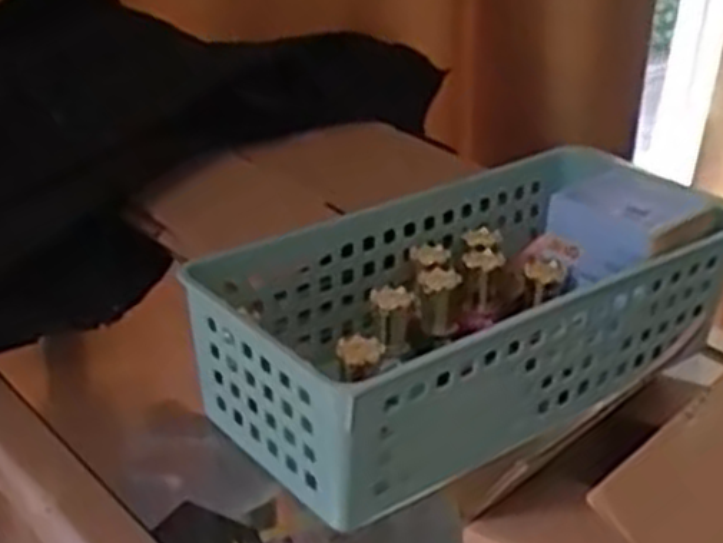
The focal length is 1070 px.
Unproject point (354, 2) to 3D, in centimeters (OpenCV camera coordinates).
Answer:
(-0.6, -20.4, 81.6)

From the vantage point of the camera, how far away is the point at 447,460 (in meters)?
0.50

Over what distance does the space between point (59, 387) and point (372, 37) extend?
35.3 centimetres

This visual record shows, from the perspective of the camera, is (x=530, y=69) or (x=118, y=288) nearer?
(x=118, y=288)

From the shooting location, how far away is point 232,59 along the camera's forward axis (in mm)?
763

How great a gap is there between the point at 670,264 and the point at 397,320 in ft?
0.46

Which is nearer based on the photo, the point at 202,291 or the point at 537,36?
the point at 202,291

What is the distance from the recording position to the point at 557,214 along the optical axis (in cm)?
56.9

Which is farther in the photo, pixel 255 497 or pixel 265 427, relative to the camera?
pixel 255 497

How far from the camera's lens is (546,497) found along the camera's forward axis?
1.247ft

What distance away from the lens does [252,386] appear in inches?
19.65

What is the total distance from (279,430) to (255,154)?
30.1cm

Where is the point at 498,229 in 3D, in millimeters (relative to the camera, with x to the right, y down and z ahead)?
(81, -25, 644)

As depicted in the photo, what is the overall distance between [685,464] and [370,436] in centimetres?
14.4

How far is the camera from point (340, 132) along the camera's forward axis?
0.77m

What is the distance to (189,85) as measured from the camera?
28.66 inches

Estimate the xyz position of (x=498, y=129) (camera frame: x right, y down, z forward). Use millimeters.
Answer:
(107, -111, 847)

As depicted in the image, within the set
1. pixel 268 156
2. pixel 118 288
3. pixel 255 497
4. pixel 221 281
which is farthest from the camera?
pixel 255 497

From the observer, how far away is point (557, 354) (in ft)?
1.70

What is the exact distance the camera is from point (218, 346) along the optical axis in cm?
50.5

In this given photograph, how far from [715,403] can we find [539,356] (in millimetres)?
143

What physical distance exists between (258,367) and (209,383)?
0.160 feet

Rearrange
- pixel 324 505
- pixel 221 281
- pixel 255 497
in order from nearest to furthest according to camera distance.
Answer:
pixel 324 505
pixel 221 281
pixel 255 497
